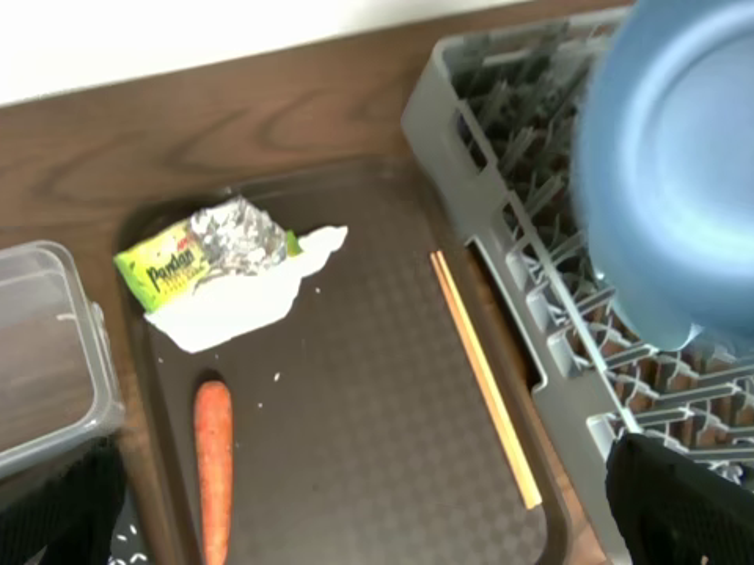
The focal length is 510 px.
vector from the fingertips to the carrot, camera axes (x right, y down, z forward), in cm?
(-11.4, 6.5, 28.9)

